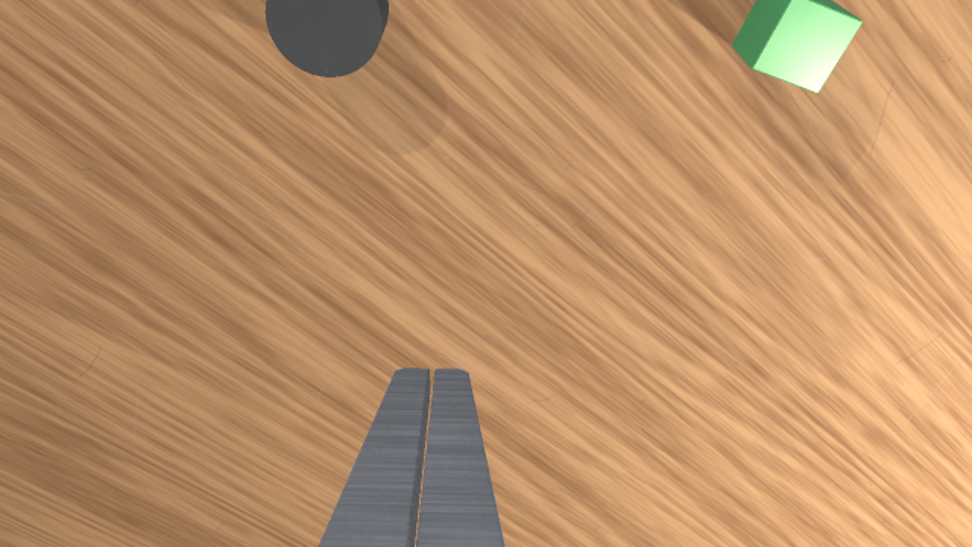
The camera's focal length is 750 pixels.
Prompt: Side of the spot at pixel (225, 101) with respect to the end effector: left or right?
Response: left

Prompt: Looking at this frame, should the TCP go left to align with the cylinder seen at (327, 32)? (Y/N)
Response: Y

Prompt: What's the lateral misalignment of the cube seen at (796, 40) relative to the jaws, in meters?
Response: 0.112 meters to the right

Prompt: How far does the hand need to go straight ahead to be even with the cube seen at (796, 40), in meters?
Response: around 0.143 meters

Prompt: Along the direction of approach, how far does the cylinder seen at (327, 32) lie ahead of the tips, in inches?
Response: around 5.8 inches

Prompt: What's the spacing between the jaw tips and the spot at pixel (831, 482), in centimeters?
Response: around 34.2 centimeters

